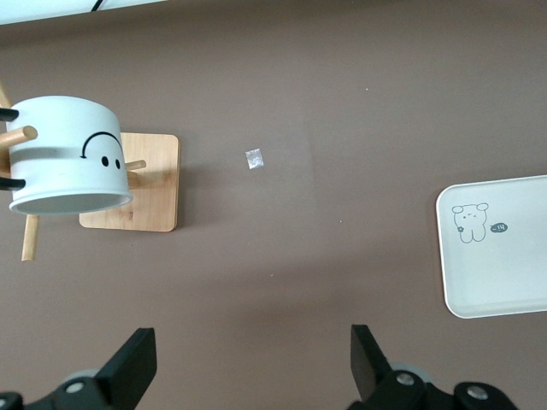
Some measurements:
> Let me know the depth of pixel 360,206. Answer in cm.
54.4 cm from the camera.
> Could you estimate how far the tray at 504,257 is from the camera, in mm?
About 538 mm from the camera.
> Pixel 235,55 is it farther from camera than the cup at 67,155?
yes
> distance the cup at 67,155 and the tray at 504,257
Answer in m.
Roughly 0.620 m.
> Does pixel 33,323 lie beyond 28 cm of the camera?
yes
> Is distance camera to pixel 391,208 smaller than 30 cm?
no
